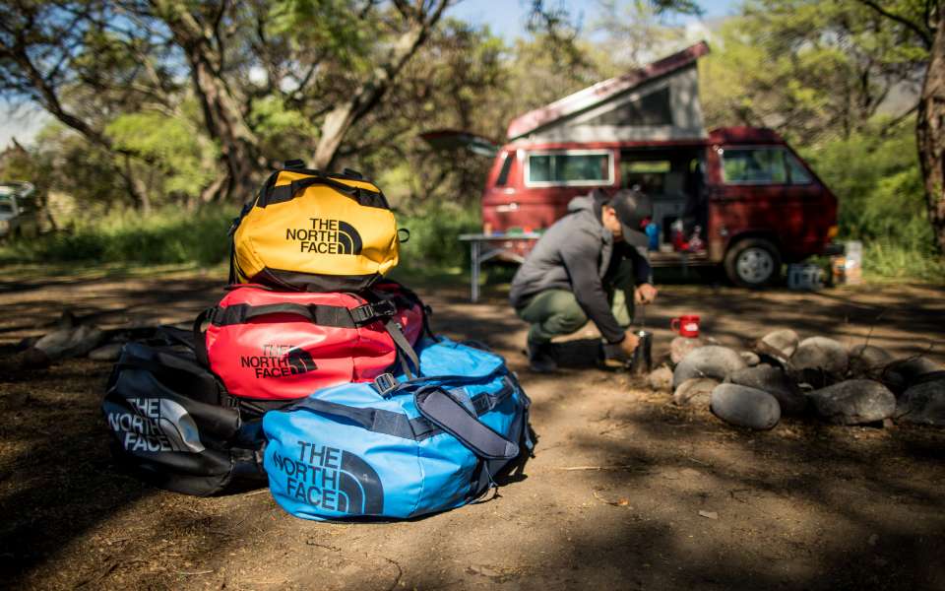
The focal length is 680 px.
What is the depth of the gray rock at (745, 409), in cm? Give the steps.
Endpoints: (709, 398), (781, 415)
Actual size ≈ 40.8 cm
Apparent size = √((781 - 709)² + (415 - 398)²) = 74 px
Depth = focal length · actual size / apparent size = 680 · 40.8 / 74 = 374.9 cm
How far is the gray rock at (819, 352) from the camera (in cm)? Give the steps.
Endpoints: (790, 356), (848, 361)
Actual size ≈ 38.9 cm
Apparent size = √((848 - 790)² + (361 - 356)²) = 58 px
Depth = focal length · actual size / apparent size = 680 · 38.9 / 58 = 456.1 cm
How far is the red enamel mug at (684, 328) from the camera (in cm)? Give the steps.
Endpoints: (670, 326), (700, 326)
Actual size ≈ 22.4 cm
Apparent size = 700 - 670 = 30 px
Depth = focal length · actual size / apparent size = 680 · 22.4 / 30 = 507.7 cm
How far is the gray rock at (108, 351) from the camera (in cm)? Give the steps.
Endpoints: (88, 357), (122, 349)
Actual size ≈ 26.1 cm
Apparent size = √((122 - 88)² + (357 - 349)²) = 35 px
Depth = focal length · actual size / apparent size = 680 · 26.1 / 35 = 507.1 cm
